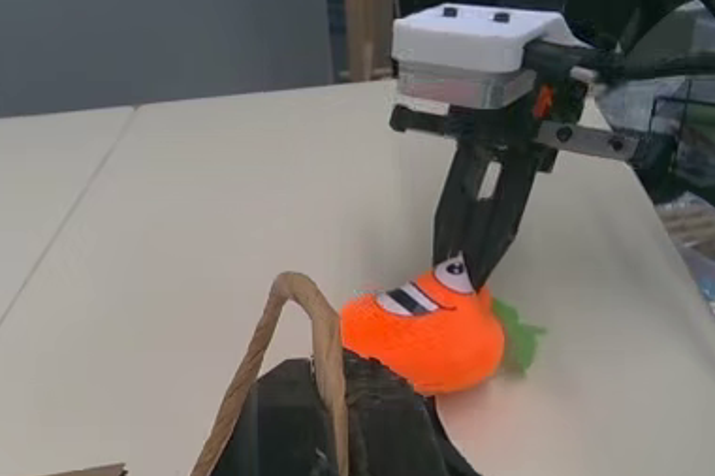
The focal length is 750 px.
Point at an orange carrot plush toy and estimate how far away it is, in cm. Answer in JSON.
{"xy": [437, 330], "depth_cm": 31.2}
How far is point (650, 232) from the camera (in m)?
0.41
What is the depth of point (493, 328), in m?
0.32
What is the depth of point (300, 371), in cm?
7.9
